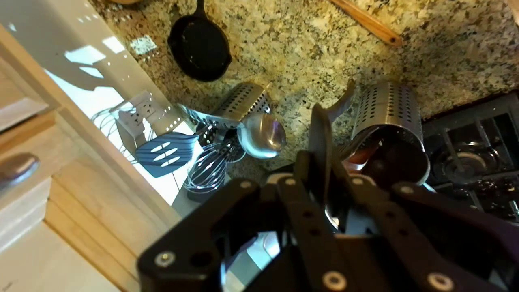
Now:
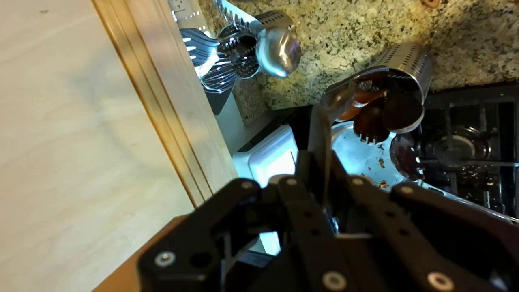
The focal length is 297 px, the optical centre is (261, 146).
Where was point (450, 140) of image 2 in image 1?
[457, 160]
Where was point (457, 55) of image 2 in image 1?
[436, 82]
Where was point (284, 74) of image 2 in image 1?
[275, 154]
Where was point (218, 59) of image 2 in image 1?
[202, 150]
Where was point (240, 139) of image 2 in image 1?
hidden
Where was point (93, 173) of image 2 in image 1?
out of view
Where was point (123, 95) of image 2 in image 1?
out of view
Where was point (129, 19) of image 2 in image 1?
[107, 234]
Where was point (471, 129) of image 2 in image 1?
[473, 143]
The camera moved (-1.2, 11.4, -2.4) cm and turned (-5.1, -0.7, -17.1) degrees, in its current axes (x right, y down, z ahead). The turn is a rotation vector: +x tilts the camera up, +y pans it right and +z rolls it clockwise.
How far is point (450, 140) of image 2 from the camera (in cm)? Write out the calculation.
In image 1: (457, 160)
Lens distortion: small
With the camera's turn undone = (457, 160) rotated by (5.1, 0.7, 17.1) degrees = (452, 191)
Disparity in y = 191 − 140 = 51 px
Pixels from centre = 191 − 146 = 45 px
Depth = (focal length × move down − pixels from centre × move ahead) ÷ disparity = (297 × 11.4 − 45 × (-2.4)) ÷ 51 = (3385.8 − (-108)) ÷ 51 = 3493.8 ÷ 51 = 68.5 cm
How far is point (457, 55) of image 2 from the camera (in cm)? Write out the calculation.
In image 1: (436, 82)
Lens distortion: small
With the camera's turn undone = (436, 82) rotated by (5.1, 0.7, 17.1) degrees = (459, 110)
Disparity in y = 110 − 55 = 55 px
Pixels from centre = 110 − 146 = -36 px
Depth = (focal length × move down − pixels from centre × move ahead) ÷ disparity = (297 × 11.4 − (-36) × (-2.4)) ÷ 55 = (3385.8 − 86.4) ÷ 55 = 3299.4 ÷ 55 = 60.0 cm
